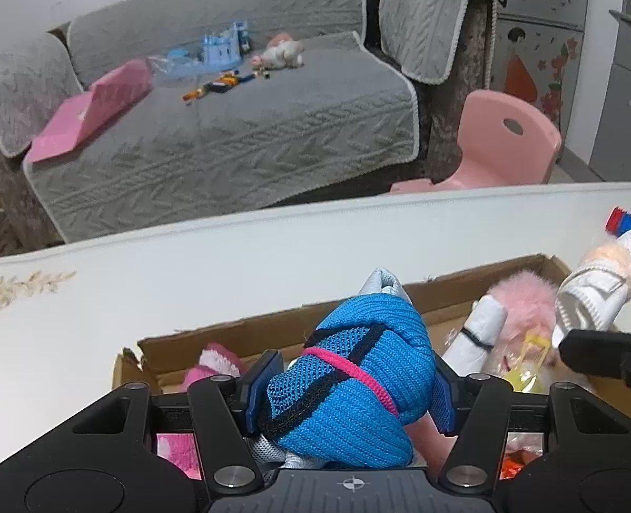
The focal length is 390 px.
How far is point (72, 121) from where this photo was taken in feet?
3.157

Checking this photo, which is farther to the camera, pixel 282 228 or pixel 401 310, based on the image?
pixel 282 228

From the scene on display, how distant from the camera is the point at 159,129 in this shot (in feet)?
3.090

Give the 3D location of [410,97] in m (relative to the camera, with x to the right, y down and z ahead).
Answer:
(0.236, -0.411, 0.938)

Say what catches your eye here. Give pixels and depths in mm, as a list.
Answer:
- grey sofa [228,122]: 937 mm
- cardboard box [270,333]: 255 mm
- pink chair [502,144]: 704 mm
- white table [249,249]: 378 mm

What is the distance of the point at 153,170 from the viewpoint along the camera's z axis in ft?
3.223

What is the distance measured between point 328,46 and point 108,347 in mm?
1246

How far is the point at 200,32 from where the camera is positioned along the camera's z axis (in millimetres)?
1231

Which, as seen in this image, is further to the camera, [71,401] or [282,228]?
[282,228]

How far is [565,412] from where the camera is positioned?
0.240 ft

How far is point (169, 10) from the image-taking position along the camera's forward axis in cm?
118.0

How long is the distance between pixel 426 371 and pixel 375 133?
3.130 feet

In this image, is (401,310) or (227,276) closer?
(401,310)

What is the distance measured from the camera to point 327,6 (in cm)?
121.8

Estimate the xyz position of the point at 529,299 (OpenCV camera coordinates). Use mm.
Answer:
(137, 28, 227)

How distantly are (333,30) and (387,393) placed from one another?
1.441 m

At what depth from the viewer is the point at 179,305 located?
0.332 metres

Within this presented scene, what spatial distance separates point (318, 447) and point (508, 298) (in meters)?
0.189
